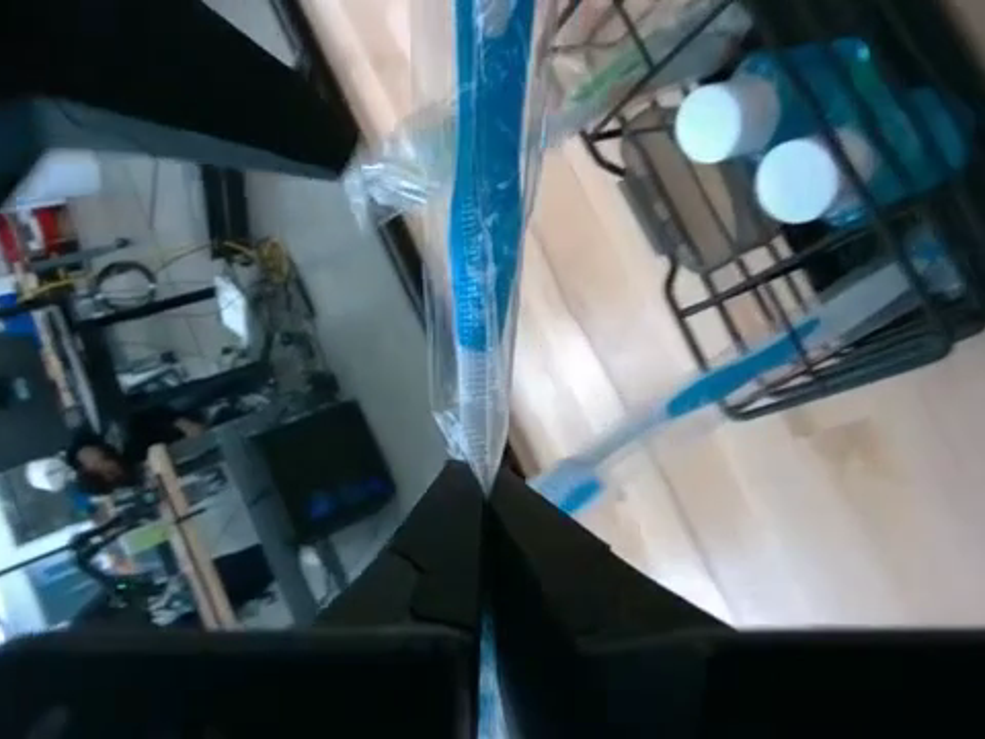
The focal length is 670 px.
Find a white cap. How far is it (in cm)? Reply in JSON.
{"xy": [727, 120], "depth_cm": 19.8}
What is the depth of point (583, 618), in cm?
6.0
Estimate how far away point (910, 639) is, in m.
0.04
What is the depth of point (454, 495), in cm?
9.1
